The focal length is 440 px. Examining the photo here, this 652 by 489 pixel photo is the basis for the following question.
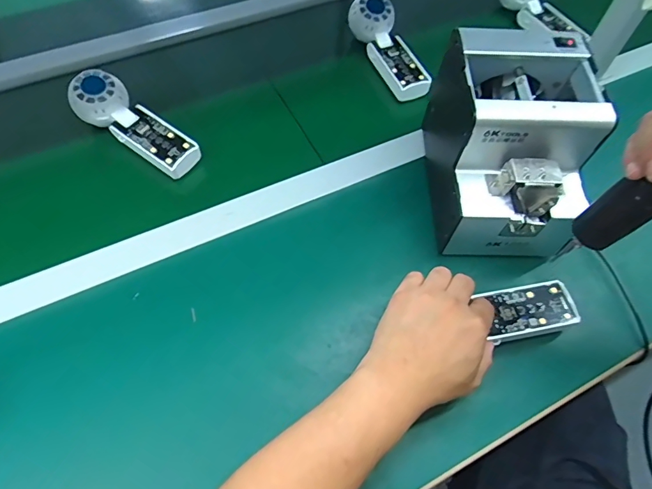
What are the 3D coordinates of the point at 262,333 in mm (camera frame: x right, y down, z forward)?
(-62, 86, 425)

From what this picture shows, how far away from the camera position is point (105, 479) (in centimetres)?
36.0

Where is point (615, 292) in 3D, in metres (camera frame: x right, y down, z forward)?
(0.301, 0.049, 0.456)

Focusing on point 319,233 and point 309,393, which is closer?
point 309,393

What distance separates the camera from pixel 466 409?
0.399 m

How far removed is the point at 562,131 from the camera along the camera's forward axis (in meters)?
0.385

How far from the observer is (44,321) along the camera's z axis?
408 millimetres

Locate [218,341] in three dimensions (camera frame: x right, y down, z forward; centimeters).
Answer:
(-10.3, 9.3, 42.2)

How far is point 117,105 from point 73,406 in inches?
13.22

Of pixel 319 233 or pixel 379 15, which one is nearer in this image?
pixel 319 233

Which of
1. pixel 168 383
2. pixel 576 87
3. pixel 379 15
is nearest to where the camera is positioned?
pixel 168 383

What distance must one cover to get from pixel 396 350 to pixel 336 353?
9.3 centimetres

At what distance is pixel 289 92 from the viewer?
696 millimetres

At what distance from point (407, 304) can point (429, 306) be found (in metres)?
0.018

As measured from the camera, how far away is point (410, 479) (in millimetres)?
372

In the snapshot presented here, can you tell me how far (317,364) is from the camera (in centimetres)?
41.3

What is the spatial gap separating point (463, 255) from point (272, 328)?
0.214 meters

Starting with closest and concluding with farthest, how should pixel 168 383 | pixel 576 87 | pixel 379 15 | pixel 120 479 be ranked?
pixel 120 479
pixel 168 383
pixel 576 87
pixel 379 15

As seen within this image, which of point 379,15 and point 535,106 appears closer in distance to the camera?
point 535,106

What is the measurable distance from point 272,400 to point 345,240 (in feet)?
0.568

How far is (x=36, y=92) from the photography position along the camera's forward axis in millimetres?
604

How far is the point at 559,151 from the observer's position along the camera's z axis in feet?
1.335

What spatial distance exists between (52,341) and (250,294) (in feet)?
0.600
